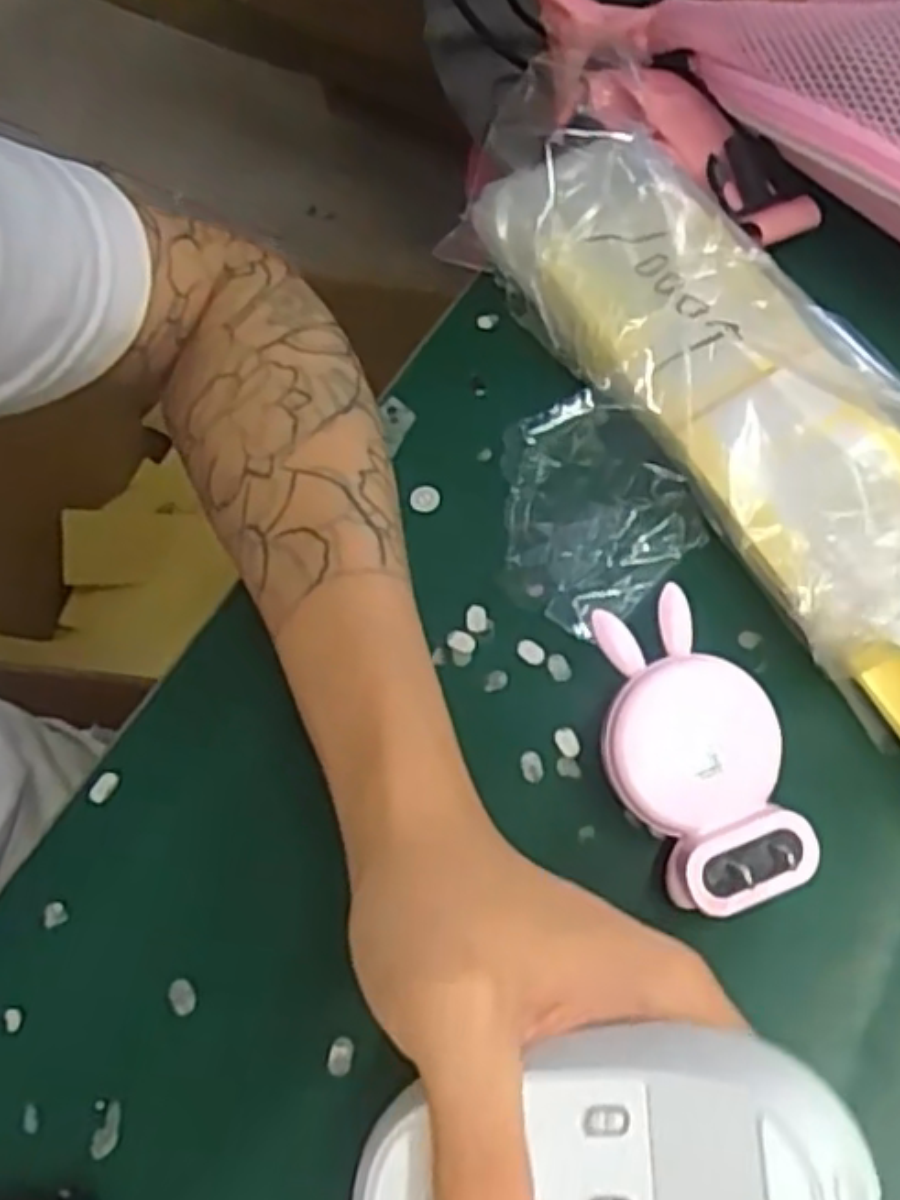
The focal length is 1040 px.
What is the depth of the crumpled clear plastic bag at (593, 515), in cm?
34.6
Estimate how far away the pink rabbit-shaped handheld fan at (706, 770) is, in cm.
31.5
